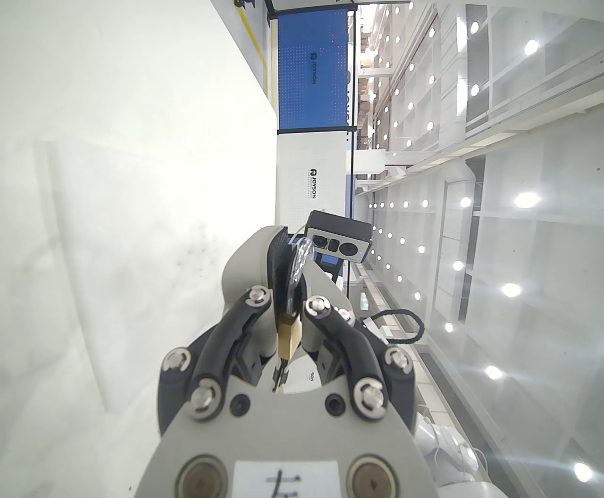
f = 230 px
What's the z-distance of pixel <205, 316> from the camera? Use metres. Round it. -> 0.31 metres
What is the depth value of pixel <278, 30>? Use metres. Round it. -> 2.78 metres
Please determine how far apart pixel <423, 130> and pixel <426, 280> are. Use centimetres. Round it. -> 342 centimetres
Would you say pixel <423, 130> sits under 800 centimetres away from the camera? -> yep
